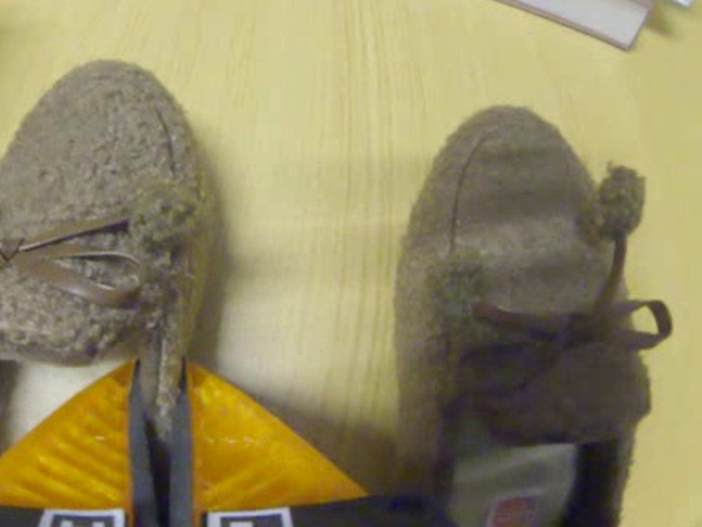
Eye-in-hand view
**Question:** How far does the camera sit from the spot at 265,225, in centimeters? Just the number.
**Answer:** 21.6

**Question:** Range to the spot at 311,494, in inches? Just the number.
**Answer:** 3.8

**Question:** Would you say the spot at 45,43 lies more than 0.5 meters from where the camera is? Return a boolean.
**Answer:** False

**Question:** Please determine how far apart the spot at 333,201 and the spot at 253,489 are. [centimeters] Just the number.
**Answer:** 15.2

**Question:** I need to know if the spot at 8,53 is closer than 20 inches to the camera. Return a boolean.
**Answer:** True

